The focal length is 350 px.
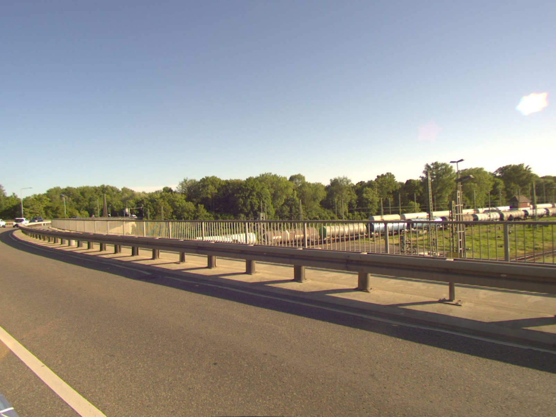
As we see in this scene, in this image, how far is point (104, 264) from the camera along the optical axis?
1003cm

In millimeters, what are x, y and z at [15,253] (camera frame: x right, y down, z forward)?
(-11134, 1864, 13962)

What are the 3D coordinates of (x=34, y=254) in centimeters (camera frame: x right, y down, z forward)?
(-995, 183, 1347)

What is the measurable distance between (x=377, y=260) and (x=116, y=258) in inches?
336

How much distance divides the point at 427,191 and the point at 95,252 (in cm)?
5676

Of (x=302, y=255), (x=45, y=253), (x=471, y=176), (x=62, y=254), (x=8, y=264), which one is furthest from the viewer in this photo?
(x=471, y=176)

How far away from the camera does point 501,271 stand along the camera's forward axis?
4688 millimetres

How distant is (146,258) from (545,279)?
30.7 feet

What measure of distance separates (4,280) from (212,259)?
491 cm

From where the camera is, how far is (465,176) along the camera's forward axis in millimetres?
16552

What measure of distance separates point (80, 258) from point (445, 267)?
38.0ft

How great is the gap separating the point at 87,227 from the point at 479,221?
2232 cm

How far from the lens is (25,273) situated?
8666mm

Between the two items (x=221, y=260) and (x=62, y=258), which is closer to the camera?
(x=221, y=260)

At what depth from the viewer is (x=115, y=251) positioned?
11.8m

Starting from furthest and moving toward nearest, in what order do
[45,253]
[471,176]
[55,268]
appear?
[471,176] > [45,253] > [55,268]

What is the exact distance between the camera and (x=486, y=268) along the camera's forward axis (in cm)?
474

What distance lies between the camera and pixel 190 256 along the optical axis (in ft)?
34.3

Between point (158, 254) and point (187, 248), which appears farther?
point (158, 254)

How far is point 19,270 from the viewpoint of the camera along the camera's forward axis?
9084mm

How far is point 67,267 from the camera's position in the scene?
9721 mm

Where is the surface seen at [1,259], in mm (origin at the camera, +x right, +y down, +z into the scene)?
(-9993, 1788, 11844)

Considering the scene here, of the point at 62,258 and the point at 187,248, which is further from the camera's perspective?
the point at 62,258
